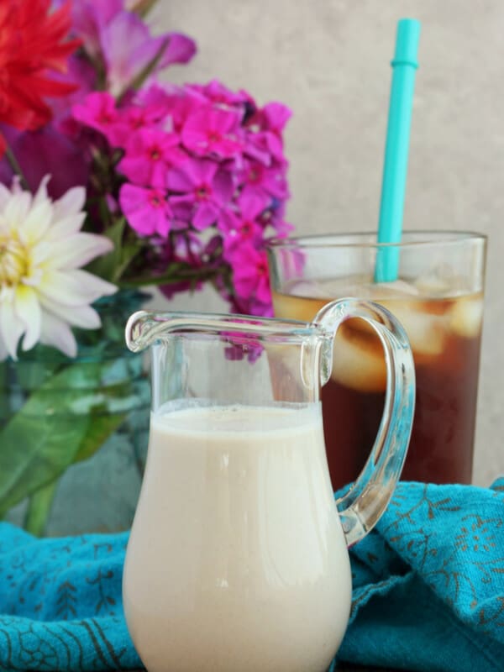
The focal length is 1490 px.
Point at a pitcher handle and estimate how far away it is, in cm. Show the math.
Location: (391, 422)
Opposite edges: (373, 302), (375, 524)
Size in the image = sqrt((375 - 373)^2 + (524 - 302)^2) = 222 px
True size ≈ 7.4 cm
Depth = focal length * true size / size in the image = 1490 * 7.4 / 222 = 49.7 cm
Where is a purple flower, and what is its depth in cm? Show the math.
Location: (138, 49)
Opposite edges: (102, 53), (195, 44)
Size in the image = sqrt((195 - 102)^2 + (53 - 44)^2) = 93 px
True size ≈ 4.1 cm
Depth = focal length * true size / size in the image = 1490 * 4.1 / 93 = 65.7 cm
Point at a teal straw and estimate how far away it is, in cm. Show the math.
Location: (397, 149)
Opposite edges: (385, 280), (410, 18)
Size in the image = sqrt((410 - 385)^2 + (280 - 18)^2) = 263 px
True size ≈ 10.6 cm
Depth = focal length * true size / size in the image = 1490 * 10.6 / 263 = 60.1 cm
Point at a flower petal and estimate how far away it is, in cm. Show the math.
Location: (73, 287)
Opposite edges: (39, 286), (116, 289)
Size in the image = sqrt((116 - 39)^2 + (289 - 286)^2) = 77 px
True size ≈ 3.2 cm
Depth = focal length * true size / size in the image = 1490 * 3.2 / 77 = 61.9 cm
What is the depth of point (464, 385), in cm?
58.8
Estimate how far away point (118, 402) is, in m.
0.657
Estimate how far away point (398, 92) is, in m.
0.599
